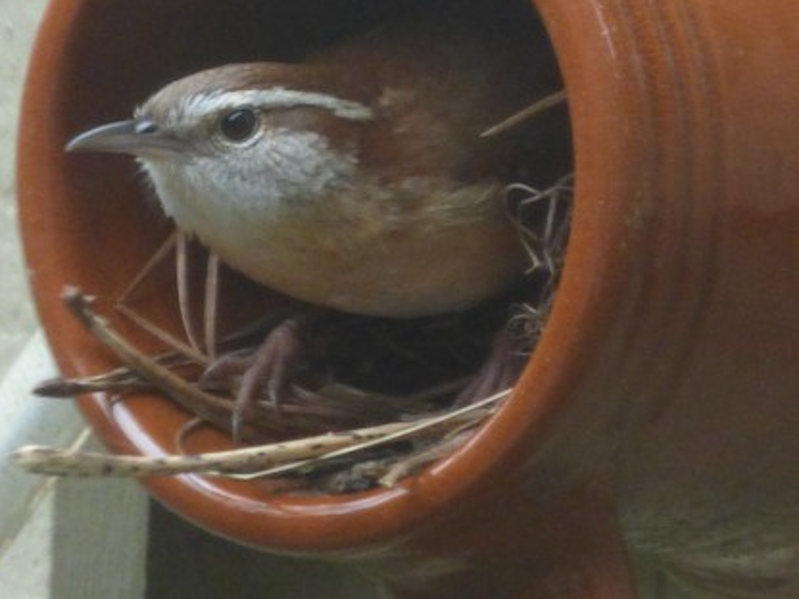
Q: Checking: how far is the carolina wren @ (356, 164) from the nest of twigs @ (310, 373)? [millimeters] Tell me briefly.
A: Best guess: 30 mm.
